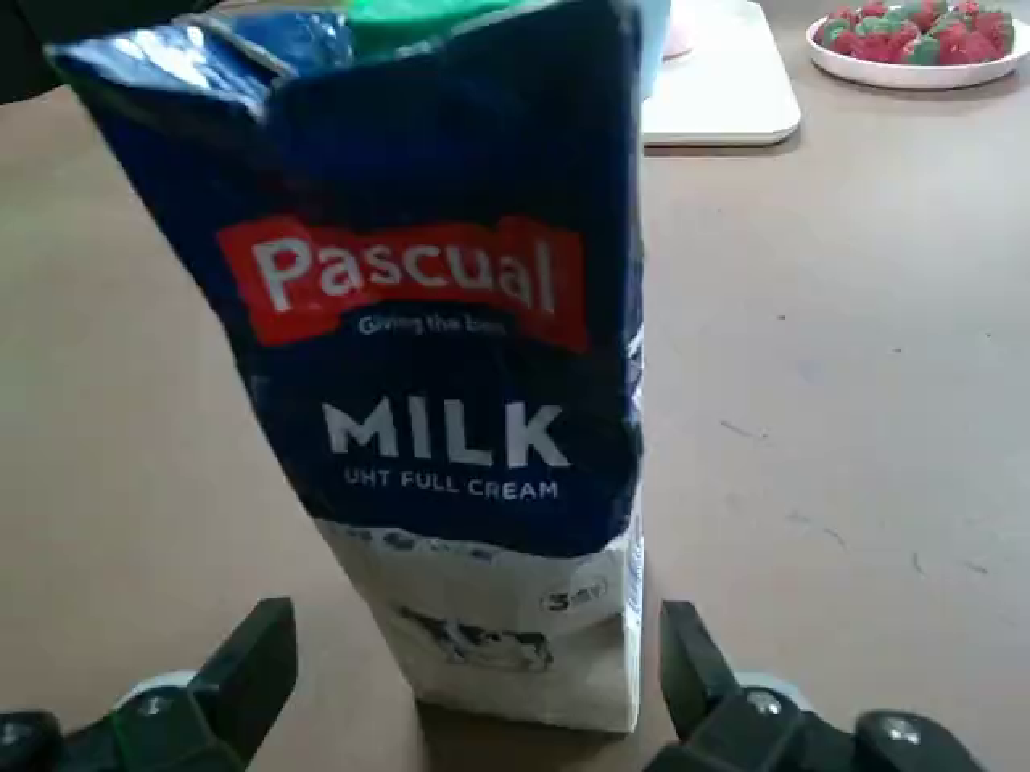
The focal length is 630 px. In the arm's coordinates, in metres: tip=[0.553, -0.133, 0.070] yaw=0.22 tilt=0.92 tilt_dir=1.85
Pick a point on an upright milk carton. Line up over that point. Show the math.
Upright milk carton: pixel (469, 369)
Going straight down, the gripper lands at: (483, 606)
Gap right in the image ≈ 0.009 m (measured parallel to the ground, though from here the point appears left of the landing spot)
Gap up in the image ≈ -0.002 m
Image right, in the arm's axes = (cos(yaw), sin(yaw)) = (cos(0.22), sin(0.22)) = (0.976, 0.218)
Image up, in the arm's axes = (-sin(yaw), cos(yaw)) = (-0.218, 0.976)
Move = gap right × image right + gap up × image up = 0.009 × (0.976, 0.218) + (-0.002) × (-0.218, 0.976) = (0.009, 0.000) m
New position = tip + move = (0.553, -0.133) + (0.009, 0.000) = (0.562, -0.133) m
Distance to move = √(0.009² + 0.000²) = 0.009 m
Lined up to begin with (within 0.02 m)? 0.009 < 0.02, so yes
